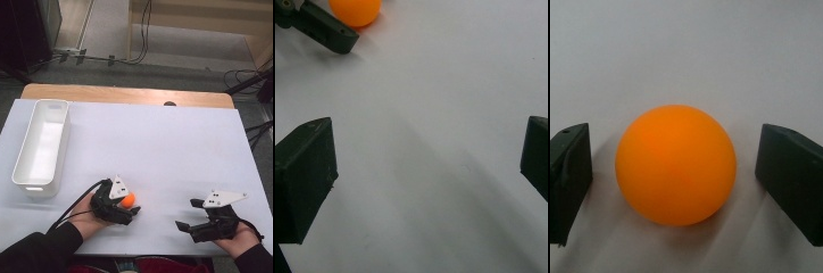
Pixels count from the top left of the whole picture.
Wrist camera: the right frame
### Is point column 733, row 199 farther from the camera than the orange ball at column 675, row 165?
yes

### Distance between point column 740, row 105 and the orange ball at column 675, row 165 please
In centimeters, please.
7.0 centimeters

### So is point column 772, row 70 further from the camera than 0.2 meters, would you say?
no

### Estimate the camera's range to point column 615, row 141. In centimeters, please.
10.9 centimeters

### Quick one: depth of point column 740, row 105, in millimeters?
128 millimeters

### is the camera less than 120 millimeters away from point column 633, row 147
yes

